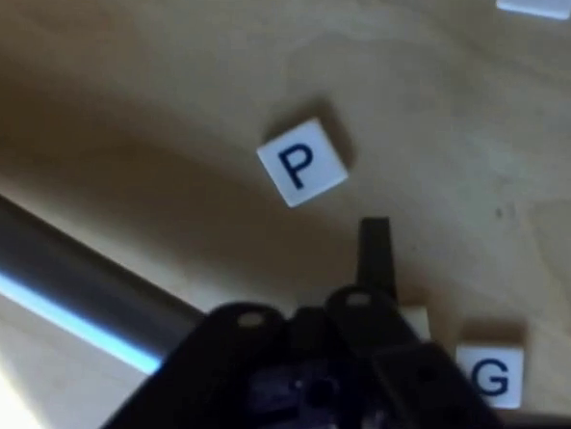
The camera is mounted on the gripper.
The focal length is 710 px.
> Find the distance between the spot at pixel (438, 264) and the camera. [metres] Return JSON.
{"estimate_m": 0.194}
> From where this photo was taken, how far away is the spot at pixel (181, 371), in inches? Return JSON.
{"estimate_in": 4.2}
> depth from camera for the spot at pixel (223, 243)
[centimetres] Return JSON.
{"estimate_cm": 20.6}
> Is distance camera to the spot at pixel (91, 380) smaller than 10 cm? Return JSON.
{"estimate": false}
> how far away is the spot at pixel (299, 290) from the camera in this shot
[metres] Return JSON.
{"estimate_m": 0.205}
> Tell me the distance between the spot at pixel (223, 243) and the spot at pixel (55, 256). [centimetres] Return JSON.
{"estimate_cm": 4.4}
